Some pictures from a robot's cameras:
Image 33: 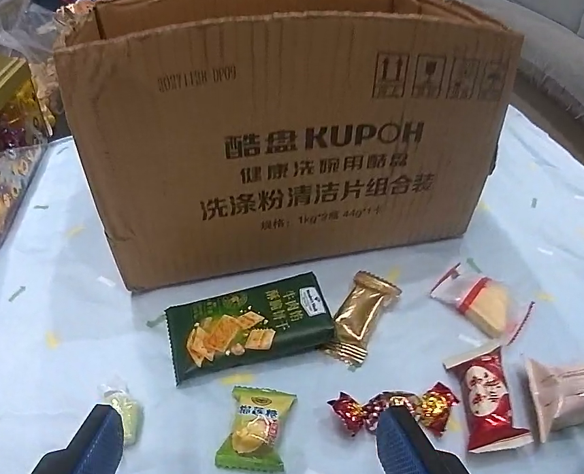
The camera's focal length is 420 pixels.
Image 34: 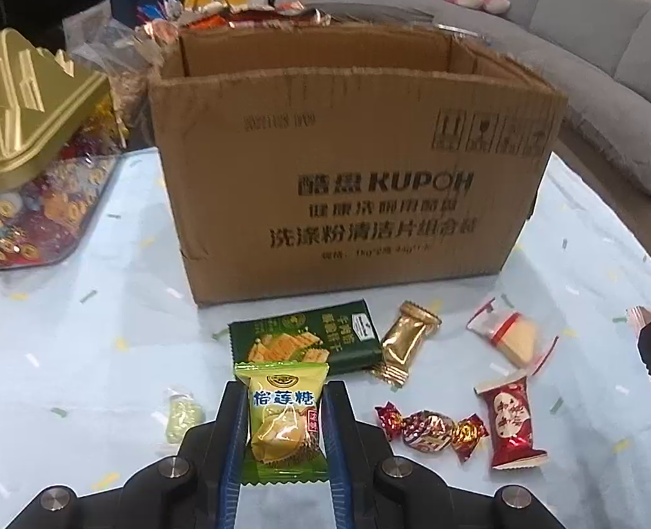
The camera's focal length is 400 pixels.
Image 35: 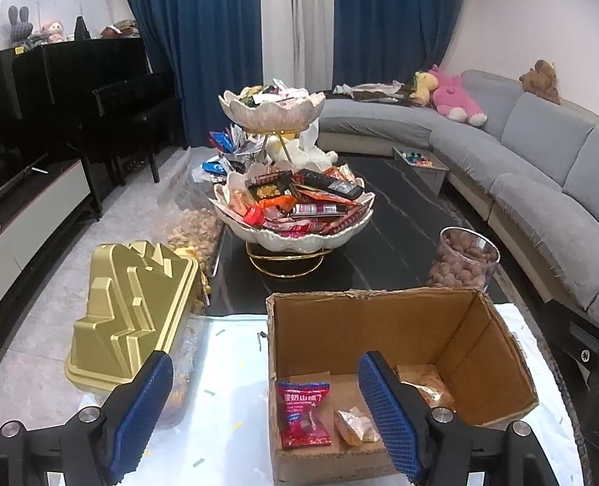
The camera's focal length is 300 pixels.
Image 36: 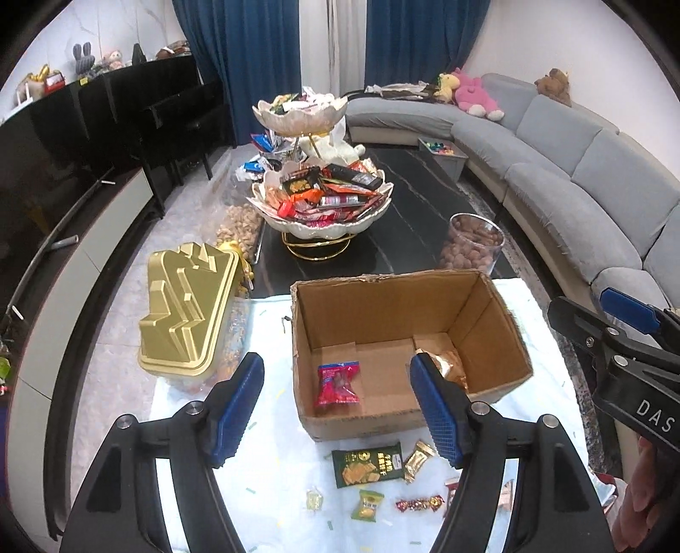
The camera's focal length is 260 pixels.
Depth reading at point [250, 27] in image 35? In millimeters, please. 1887 millimetres from the camera.
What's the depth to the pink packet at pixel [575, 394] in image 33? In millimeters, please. Looks like 168 millimetres.
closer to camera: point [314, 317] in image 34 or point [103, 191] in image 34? I'd say point [314, 317] in image 34.
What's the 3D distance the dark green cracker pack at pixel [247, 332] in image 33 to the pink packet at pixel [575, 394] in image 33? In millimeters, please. About 176 millimetres apart.
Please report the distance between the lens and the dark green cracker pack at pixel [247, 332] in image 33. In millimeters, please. Roughly 204 millimetres from the viewpoint.
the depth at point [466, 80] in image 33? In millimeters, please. 193 millimetres.
